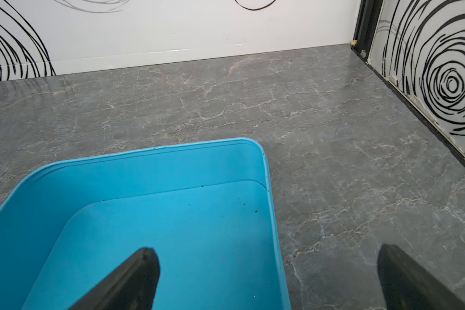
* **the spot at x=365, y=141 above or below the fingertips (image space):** above
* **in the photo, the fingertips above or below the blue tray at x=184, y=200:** below
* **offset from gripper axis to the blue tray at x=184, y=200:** 2.9 in to the left, 2.7 in down
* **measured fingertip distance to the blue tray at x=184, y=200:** 5.6 in
